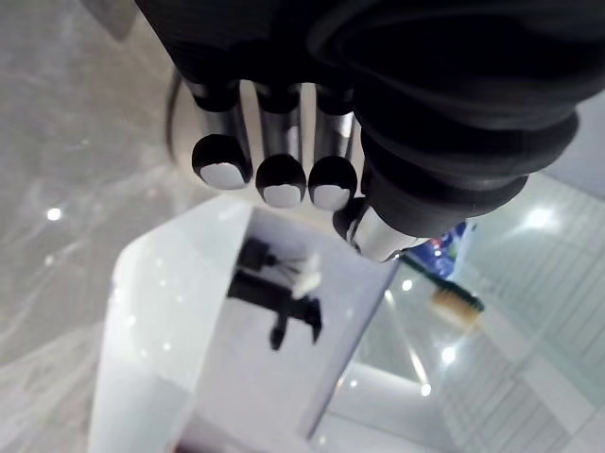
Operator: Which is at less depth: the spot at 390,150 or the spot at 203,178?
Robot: the spot at 390,150
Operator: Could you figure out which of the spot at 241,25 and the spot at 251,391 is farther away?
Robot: the spot at 251,391
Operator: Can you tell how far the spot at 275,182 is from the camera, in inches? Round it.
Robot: 4 inches
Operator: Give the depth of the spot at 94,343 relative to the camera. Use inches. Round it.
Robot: 14 inches
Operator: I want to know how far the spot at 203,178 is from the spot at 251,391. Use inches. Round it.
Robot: 26 inches
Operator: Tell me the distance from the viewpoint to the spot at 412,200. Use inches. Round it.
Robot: 3 inches
